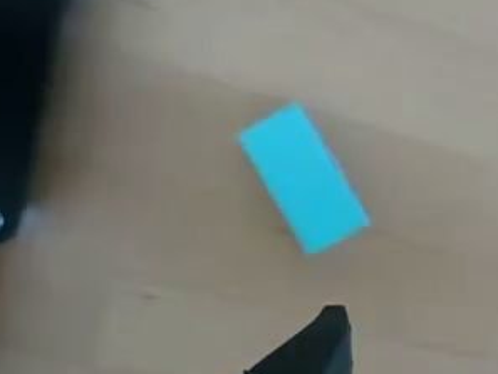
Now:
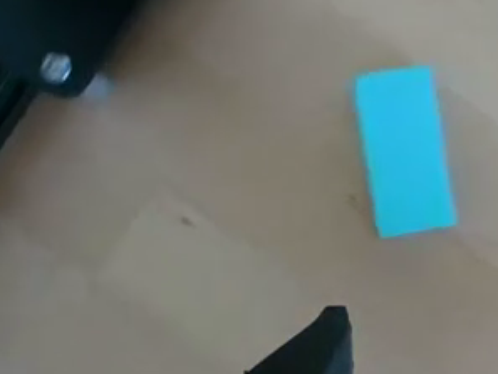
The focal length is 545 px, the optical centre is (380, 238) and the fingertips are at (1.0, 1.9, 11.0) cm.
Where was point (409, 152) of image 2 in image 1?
[304, 176]
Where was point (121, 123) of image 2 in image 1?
[60, 238]
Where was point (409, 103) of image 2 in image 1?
[294, 136]
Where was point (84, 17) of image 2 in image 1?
out of view
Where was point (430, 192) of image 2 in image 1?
[337, 202]
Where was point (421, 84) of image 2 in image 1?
[298, 117]
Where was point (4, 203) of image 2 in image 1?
out of view
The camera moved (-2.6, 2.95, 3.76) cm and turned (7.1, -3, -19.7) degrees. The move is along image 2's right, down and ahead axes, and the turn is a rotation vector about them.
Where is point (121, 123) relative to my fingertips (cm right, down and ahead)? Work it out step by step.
Match in image 1: (60, 238)
Lens distortion: small
Corrected for the turn = (60, 238) rotated by (-7.1, 3, 19.7) degrees = (105, 204)
Disparity in y = 204 - 123 = 81 px
Pixels from centre = 204 - 238 = -34 px
Depth = (focal length * move down - pixels from centre * move ahead) / disparity = (545 * 2.95 - (-34) * 3.76) / 81 = (1607.75 - (-127.84)) / 81 = 1735.59 / 81 = 21.4 cm
Right of the camera = (x - centre x) * depth / focal length = (121 - 380) * 21.4 / 545 = -10.2 cm
Down from the camera = (y - centre y) * depth / focal length = (123 - 238) * 21.4 / 545 = -4.5 cm
Offset = (right, down, depth) - fingertips = (-10.2, -4.5, 21.4) - (1.0, 1.9, 11.0) = (-11.2, -6.4, 10.4) cm
Would the fingertips close on that exact spot? no
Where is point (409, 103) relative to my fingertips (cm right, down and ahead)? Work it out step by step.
Match in image 1: (294, 136)
Lens distortion: small
Corrected for the turn = (294, 136) rotated by (-7.1, 3, 19.7) degrees = (351, 186)
Disparity in y = 186 - 103 = 83 px
Pixels from centre = 186 - 238 = -52 px
Depth = (focal length * move down - pixels from centre * move ahead) / disparity = (545 * 2.95 - (-52) * 3.76) / 83 = (1607.75 - (-195.52)) / 83 = 1803.27 / 83 = 21.7 cm
Right of the camera = (x - centre x) * depth / focal length = (409 - 380) * 21.7 / 545 = 1.2 cm
Down from the camera = (y - centre y) * depth / focal length = (103 - 238) * 21.7 / 545 = -5.4 cm
Offset = (right, down, depth) - fingertips = (1.2, -5.4, 21.7) - (1.0, 1.9, 11.0) = (0.2, -7.3, 10.7) cm
Would the fingertips close on that exact spot? no
